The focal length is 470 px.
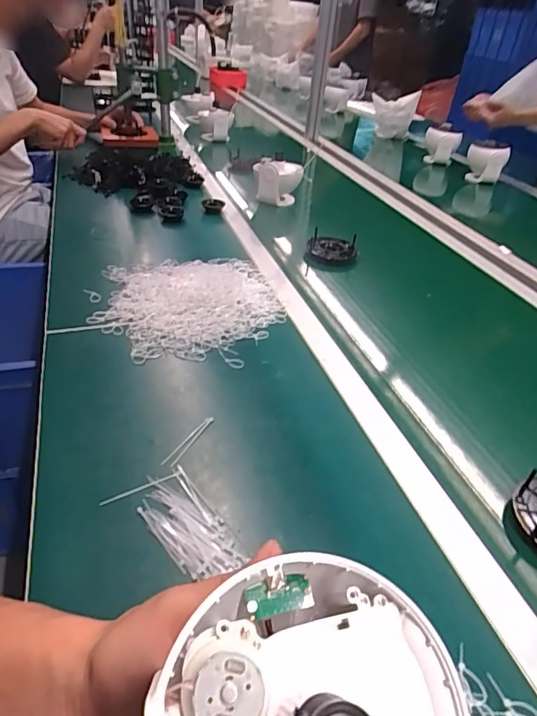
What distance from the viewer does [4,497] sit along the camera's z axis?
100.9cm

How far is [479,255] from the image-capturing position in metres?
0.992

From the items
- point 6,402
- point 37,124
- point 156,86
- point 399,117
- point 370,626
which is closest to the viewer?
point 370,626

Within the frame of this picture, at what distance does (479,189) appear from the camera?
58.27 inches

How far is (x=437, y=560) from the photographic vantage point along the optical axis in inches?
16.32

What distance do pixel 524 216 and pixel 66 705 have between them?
5.287 ft

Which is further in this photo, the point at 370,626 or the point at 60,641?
the point at 60,641

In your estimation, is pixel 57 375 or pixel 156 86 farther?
pixel 156 86

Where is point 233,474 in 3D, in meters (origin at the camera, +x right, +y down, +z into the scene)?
(-0.035, 0.119, 0.484)

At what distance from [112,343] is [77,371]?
6.5cm

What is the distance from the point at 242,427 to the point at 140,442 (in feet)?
0.364

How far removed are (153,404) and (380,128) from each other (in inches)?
66.58

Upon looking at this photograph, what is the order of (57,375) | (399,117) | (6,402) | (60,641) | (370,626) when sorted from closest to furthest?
(370,626), (60,641), (57,375), (6,402), (399,117)

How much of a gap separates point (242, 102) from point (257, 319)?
5.752 feet

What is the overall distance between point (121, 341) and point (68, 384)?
0.311 ft

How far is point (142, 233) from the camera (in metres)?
0.951

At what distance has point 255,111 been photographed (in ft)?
6.848

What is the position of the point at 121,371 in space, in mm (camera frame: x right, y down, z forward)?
(-186, 17, 600)

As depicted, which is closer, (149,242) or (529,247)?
(149,242)

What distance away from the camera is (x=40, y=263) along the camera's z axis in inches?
45.10

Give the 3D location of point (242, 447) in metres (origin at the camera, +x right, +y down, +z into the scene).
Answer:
(-0.028, 0.096, 0.509)

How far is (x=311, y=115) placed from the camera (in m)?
1.704

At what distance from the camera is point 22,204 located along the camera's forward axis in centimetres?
129.4
